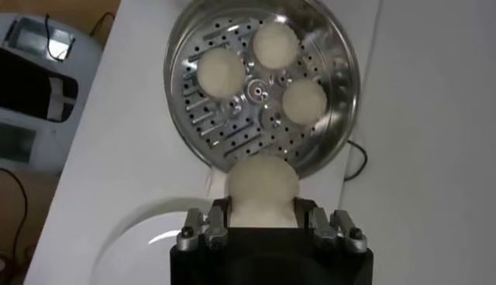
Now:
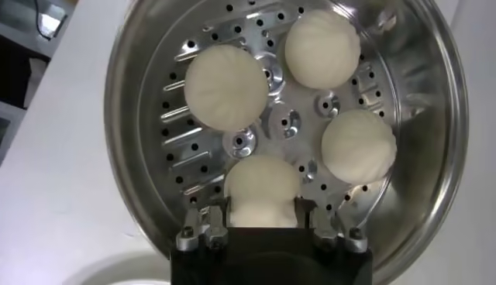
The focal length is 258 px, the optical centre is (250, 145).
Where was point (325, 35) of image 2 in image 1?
[275, 36]
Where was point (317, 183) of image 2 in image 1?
[282, 126]
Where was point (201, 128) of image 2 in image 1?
[208, 98]
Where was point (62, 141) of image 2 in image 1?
[109, 125]
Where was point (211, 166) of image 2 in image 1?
[216, 120]
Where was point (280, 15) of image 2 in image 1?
[248, 26]
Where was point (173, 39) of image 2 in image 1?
[187, 46]
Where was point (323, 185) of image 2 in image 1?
[286, 128]
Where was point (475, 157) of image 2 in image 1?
[405, 114]
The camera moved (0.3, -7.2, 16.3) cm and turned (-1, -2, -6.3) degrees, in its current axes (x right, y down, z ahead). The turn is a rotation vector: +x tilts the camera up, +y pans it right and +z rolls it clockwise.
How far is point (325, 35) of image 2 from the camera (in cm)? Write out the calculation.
Match in image 1: (275, 36)
Lens distortion: small
Corrected for the turn = (275, 36) rotated by (1, 2, 6.3) degrees = (297, 34)
Shift in x = 297 - 325 = -28 px
Pixels from centre = 297 - 250 = 47 px
Depth = (focal length * move right - pixels from centre * move ahead) / shift = (258 * 0.3 - 47 * 16.3) / (-28) = (77.4 - 766.1) / (-28) = -688.7 / (-28) = 24.6 cm
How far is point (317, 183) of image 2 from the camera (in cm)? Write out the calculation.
Match in image 1: (282, 126)
Lens distortion: small
Corrected for the turn = (282, 126) rotated by (1, 2, 6.3) degrees = (293, 126)
Shift in y = 126 - 183 = -57 px
Pixels from centre = 126 - 145 = -19 px
Depth = (focal length * move down - pixels from centre * move ahead) / shift = (258 * (-7.2) - (-19) * 16.3) / (-57) = (-1857.6 - (-309.7)) / (-57) = -1547.9 / (-57) = 27.2 cm
